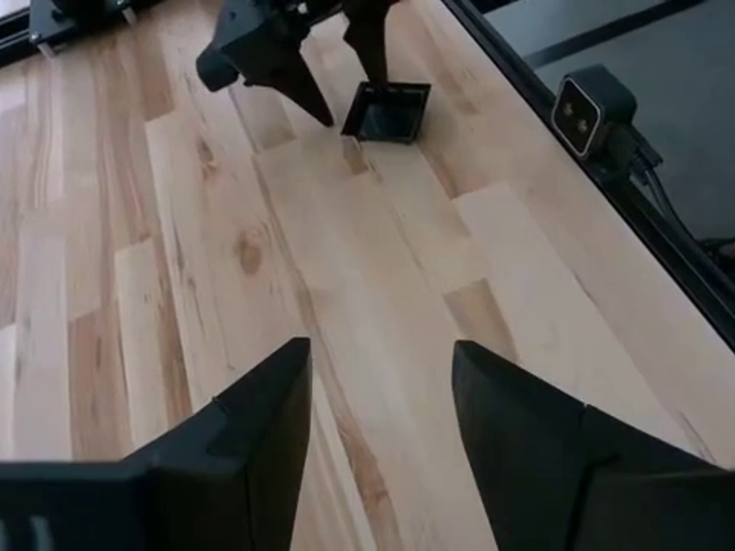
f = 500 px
The z-distance from the camera to the spot at pixel (656, 193) is 33.0 cm.
The spot at pixel (77, 271) is at a depth of 39.7 cm.
In the depth comparison of the spot at pixel (121, 202) and the spot at pixel (106, 495), the closer one is the spot at pixel (106, 495).
